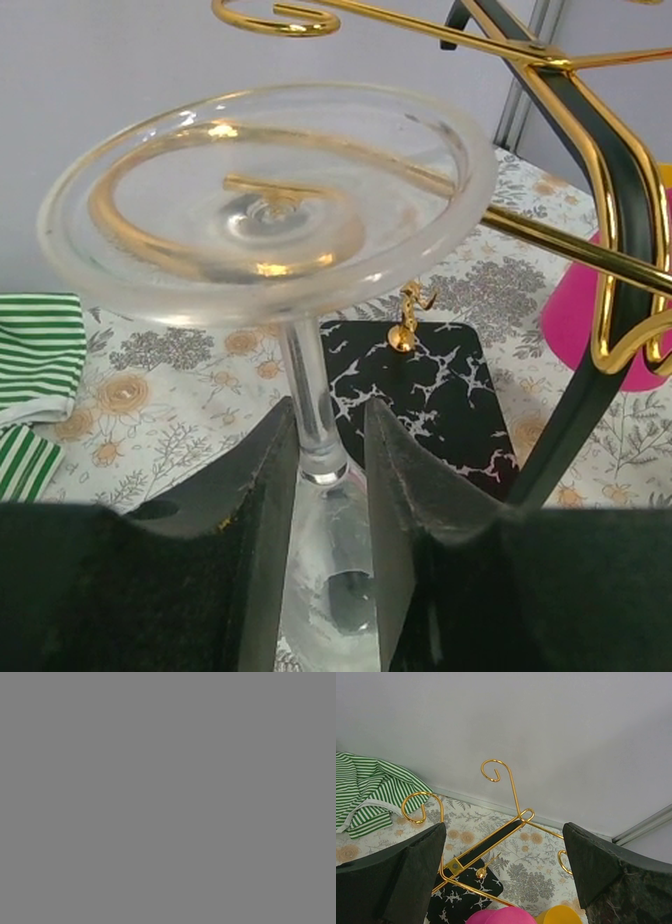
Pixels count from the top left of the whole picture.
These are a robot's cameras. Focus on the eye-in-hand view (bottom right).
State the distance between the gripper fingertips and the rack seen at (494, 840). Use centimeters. 16.2
